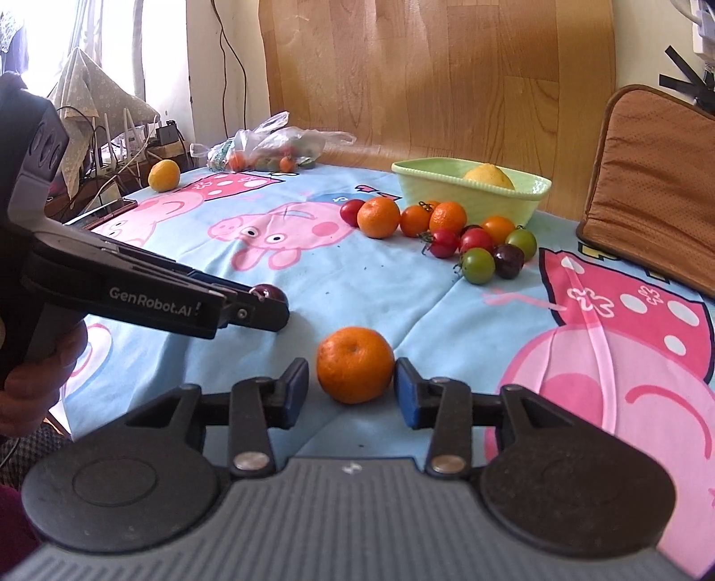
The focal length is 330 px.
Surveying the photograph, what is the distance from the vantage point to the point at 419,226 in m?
0.303

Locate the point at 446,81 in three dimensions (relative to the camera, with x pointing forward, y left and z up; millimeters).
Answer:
(458, -160, 338)

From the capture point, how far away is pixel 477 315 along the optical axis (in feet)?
0.665

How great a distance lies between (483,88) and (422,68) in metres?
0.112

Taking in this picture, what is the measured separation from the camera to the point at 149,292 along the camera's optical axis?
106 millimetres

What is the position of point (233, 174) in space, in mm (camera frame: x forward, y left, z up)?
(598, 225, 217)

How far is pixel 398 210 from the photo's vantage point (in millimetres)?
297

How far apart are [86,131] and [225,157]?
43.3 cm

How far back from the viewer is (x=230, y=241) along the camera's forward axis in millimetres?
318

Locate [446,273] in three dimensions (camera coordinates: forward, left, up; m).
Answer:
(0.252, -0.076, 0.010)

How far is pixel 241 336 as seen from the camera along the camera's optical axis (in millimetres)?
200

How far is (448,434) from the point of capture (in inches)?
2.59

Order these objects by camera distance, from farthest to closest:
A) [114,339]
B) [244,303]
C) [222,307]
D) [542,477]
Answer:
[114,339]
[244,303]
[222,307]
[542,477]

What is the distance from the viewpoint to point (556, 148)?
15.95 inches

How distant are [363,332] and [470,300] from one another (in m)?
0.112

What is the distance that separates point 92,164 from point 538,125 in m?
1.000

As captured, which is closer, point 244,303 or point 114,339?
point 244,303

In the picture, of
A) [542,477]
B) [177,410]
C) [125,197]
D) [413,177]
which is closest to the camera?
[542,477]

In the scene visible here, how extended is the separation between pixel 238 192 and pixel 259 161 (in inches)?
6.41

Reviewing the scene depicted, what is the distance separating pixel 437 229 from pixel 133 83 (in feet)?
4.030

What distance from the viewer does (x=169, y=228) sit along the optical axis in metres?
0.369

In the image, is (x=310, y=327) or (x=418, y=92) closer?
(x=310, y=327)

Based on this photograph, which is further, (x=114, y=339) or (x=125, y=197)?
(x=125, y=197)
